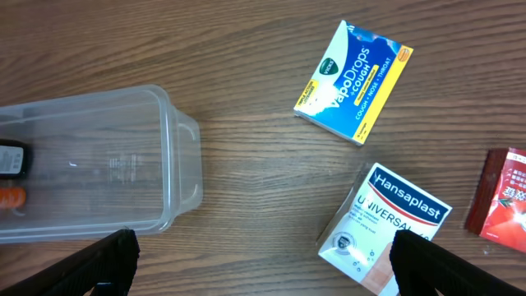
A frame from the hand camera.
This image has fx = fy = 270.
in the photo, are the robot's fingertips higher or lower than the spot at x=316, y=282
Higher.
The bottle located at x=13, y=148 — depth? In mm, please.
350mm.
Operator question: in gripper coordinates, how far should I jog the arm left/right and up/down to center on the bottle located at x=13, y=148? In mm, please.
329mm to the left / 76mm down.
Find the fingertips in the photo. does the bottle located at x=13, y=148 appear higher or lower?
Higher.
